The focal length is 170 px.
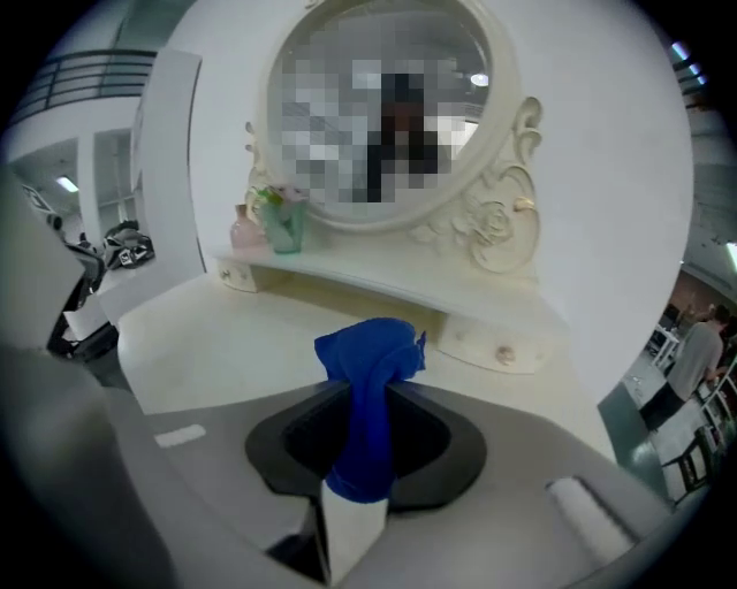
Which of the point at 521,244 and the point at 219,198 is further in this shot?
the point at 219,198

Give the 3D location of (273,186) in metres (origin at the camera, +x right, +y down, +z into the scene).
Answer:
(-0.173, -0.193, 0.261)

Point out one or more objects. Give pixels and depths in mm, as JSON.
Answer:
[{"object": "cloth", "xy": [370, 352], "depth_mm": 107}]

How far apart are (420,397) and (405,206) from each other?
0.915 ft

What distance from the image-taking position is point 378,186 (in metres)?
0.288

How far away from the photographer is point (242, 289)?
1.181ft

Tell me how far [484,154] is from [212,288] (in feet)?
2.115

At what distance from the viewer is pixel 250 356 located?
0.214 meters

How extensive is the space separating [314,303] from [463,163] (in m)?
0.360

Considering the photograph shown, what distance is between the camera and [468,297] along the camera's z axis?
0.219 m

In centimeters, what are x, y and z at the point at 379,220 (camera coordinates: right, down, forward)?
(1.8, -13.2, 29.5)

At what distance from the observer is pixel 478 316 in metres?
0.188

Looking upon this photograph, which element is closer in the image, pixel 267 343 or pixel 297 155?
pixel 267 343

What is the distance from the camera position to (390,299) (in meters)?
0.347

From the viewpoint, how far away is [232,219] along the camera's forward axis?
20.47 inches

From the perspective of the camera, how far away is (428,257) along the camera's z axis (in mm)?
299

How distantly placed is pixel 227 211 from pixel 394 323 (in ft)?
2.486

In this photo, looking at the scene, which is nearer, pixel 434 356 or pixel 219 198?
pixel 434 356
